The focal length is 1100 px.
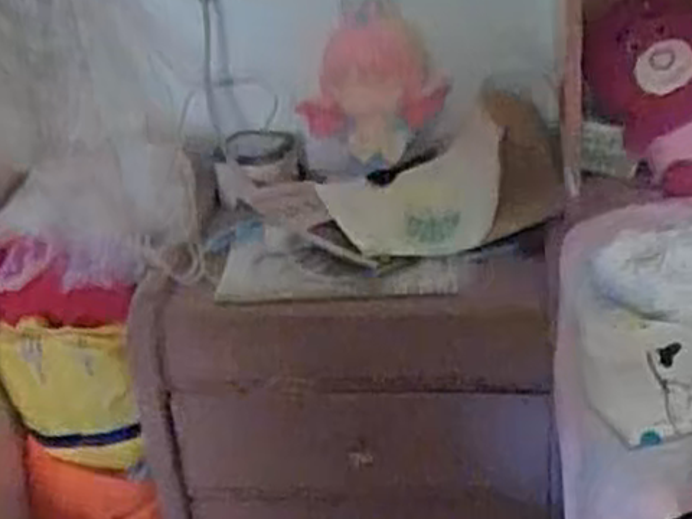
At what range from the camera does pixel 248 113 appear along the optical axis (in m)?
1.317

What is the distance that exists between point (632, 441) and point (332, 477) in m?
0.401

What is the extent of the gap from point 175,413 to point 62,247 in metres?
0.207

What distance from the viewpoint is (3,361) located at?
4.057 feet

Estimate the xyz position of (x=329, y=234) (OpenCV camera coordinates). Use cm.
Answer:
(-1.7, -2.6, 114.6)

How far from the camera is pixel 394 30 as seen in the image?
3.872 ft

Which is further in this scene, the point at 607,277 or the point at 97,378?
the point at 97,378

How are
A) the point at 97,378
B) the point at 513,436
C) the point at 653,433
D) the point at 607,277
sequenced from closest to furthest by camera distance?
1. the point at 653,433
2. the point at 607,277
3. the point at 513,436
4. the point at 97,378

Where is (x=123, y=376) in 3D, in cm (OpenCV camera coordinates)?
(-23.7, 12.5, 118.9)

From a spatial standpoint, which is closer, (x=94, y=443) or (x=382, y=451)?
(x=382, y=451)

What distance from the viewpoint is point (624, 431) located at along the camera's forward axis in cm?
83.4

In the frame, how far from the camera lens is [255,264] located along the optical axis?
1.174m

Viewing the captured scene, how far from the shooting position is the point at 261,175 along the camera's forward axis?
129.4cm

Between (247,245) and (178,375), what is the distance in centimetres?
15.7

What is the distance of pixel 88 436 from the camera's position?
48.46 inches

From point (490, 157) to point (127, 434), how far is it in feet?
1.616

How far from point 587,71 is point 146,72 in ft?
1.618

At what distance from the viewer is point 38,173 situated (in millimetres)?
1111

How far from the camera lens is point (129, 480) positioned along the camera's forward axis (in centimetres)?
124.2

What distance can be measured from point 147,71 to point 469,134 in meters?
0.362

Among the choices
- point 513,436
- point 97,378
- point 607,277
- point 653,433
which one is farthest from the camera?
point 97,378

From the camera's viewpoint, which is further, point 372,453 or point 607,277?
point 372,453

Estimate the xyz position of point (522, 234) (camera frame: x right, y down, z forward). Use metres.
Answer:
(0.183, -0.026, 1.139)
